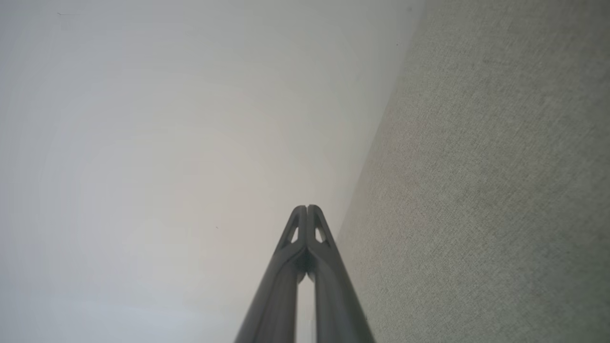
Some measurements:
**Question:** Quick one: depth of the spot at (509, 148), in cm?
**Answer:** Somewhere near 14.0 centimeters.

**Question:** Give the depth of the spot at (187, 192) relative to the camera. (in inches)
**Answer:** 25.0 inches or so.

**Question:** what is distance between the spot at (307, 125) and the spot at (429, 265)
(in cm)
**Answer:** Approximately 45.1 centimeters.

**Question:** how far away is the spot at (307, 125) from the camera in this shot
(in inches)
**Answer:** Roughly 22.5 inches from the viewpoint.

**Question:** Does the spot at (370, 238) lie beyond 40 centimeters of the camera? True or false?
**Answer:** false

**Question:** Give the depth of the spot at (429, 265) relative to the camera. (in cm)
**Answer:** It's roughly 19.0 centimeters from the lens.

